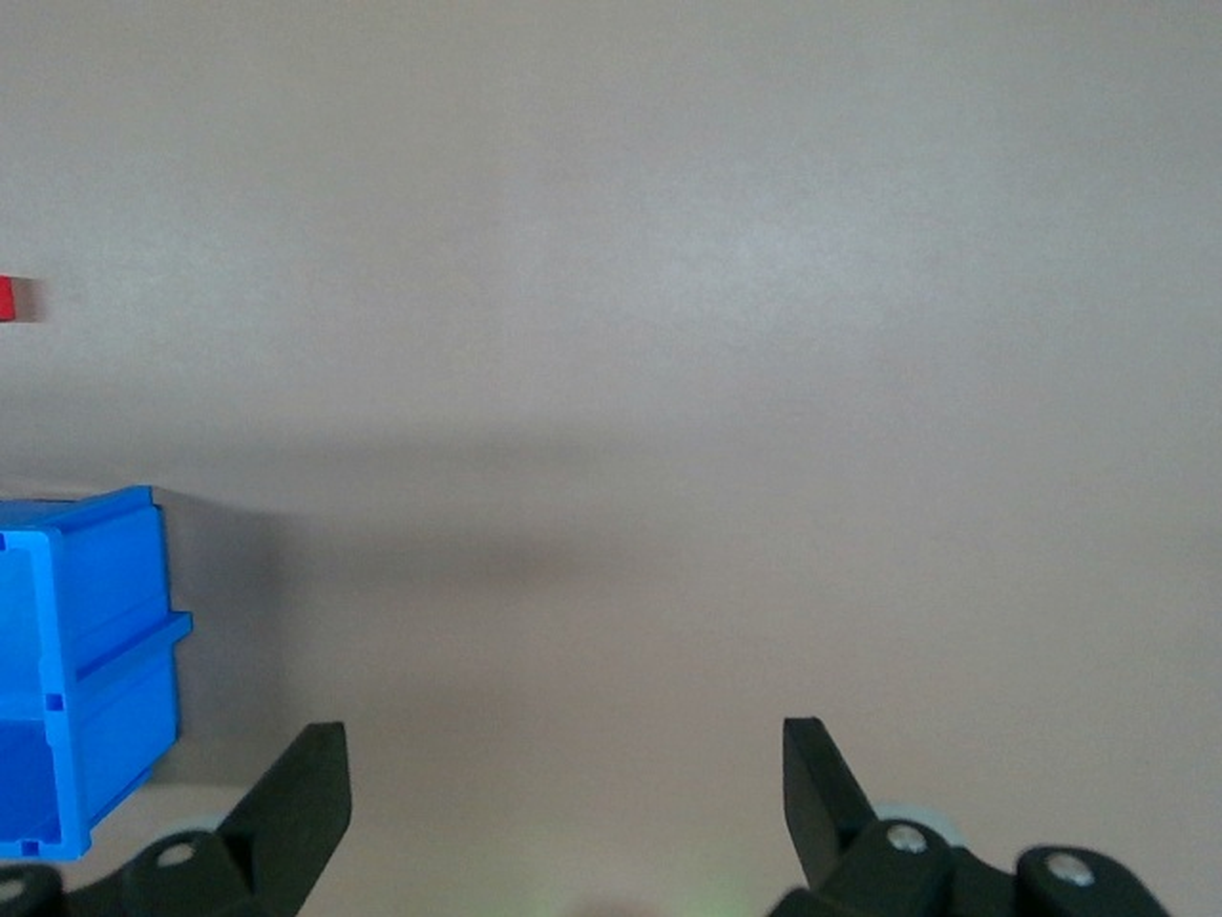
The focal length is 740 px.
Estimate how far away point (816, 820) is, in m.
0.123
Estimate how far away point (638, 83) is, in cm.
57.1
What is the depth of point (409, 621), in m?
0.654
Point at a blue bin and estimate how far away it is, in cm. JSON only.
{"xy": [90, 631], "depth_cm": 54.7}
